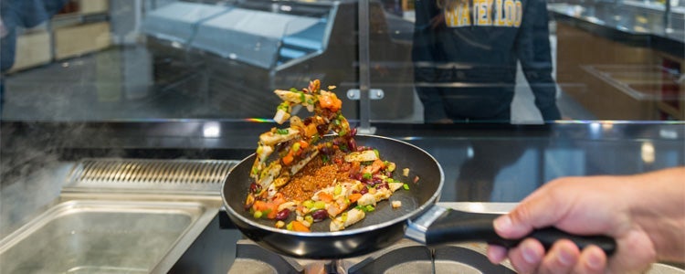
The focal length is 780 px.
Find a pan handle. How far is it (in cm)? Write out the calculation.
Pixel: (487, 233)
Endpoints: (410, 222), (615, 244)
Span in the image = √((615 − 410)² + (244 − 222)²) = 206 px
True span ≈ 21.1 cm
Distance from the camera = focal length × true span ÷ span in the image = 780 × 21.1 ÷ 206 = 79.9 cm
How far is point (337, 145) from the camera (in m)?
1.02
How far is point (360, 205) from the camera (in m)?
0.95
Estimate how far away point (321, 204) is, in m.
0.94
